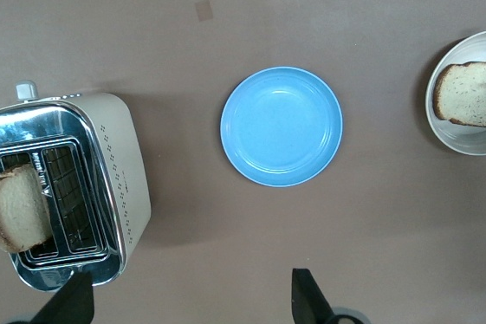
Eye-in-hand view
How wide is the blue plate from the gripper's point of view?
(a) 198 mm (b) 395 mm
a
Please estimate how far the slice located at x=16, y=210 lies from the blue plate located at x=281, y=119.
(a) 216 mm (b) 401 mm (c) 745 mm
b
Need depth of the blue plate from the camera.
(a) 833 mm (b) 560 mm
b
